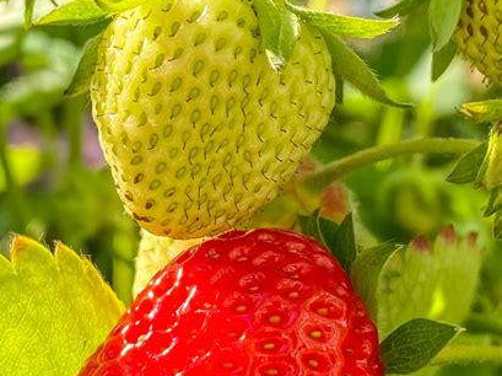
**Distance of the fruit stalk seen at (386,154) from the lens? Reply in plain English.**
The fruit stalk seen at (386,154) sits 9.4 inches from the camera.

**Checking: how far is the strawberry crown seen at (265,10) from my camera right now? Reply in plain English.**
From the lens, the strawberry crown seen at (265,10) is about 8.1 inches away.

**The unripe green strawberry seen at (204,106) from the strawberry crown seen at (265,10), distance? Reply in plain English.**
Straight-line distance, the unripe green strawberry seen at (204,106) to the strawberry crown seen at (265,10): 0.5 inches.

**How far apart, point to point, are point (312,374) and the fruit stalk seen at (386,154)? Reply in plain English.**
Going straight from point (312,374) to the fruit stalk seen at (386,154) covers 1.6 inches.

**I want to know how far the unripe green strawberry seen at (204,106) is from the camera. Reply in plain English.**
The camera is separated from the unripe green strawberry seen at (204,106) by 8.1 inches.

